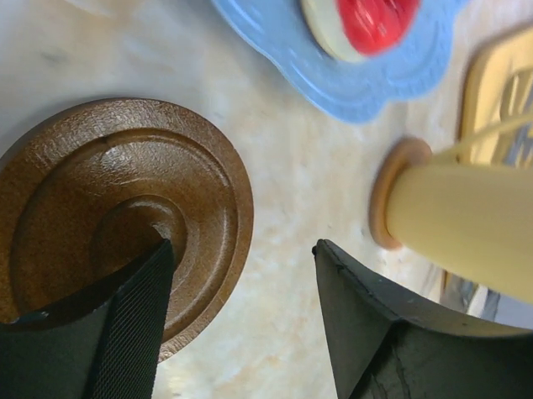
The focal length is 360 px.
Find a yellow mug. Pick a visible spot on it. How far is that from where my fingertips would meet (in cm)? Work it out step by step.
Where the fingertips would meet: pixel (243, 249), depth ≈ 14.9 cm
Yellow mug: pixel (491, 218), depth ≈ 20.9 cm
Forward = object depth - fingertip depth = 20.9 - 14.9 = 6.0 cm
Right of the fingertips ≈ 14.4 cm
Down from the fingertips ≈ -0.9 cm
Distance = √(forward² + right² + down²) = √(6.0² + 14.4² + (-0.9)²) = 15.6 cm
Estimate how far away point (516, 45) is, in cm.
37.5
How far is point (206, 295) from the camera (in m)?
0.167
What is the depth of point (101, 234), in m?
0.127
